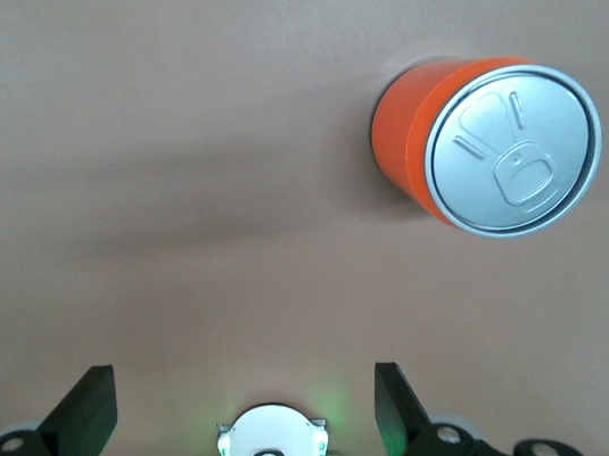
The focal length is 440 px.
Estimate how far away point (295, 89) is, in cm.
58.5
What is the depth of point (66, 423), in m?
0.115
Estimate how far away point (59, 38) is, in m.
0.566
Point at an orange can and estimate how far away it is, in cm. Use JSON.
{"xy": [491, 140], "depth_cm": 40.3}
